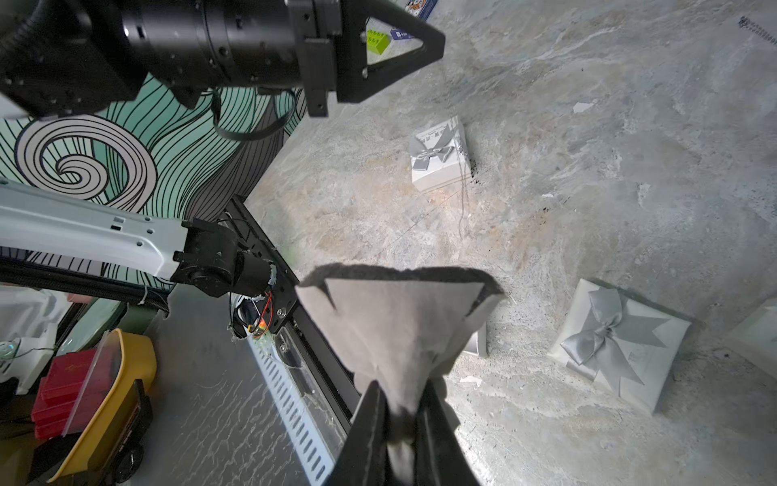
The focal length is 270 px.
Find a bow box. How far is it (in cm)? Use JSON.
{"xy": [619, 339], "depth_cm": 23.1}
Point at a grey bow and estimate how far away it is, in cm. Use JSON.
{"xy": [441, 150], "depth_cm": 35.3}
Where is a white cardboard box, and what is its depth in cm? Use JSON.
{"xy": [648, 358], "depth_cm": 22.0}
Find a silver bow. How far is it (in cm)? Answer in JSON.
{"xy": [592, 348], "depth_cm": 24.0}
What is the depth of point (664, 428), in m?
0.206
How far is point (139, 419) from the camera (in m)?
0.479
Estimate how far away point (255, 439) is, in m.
0.377
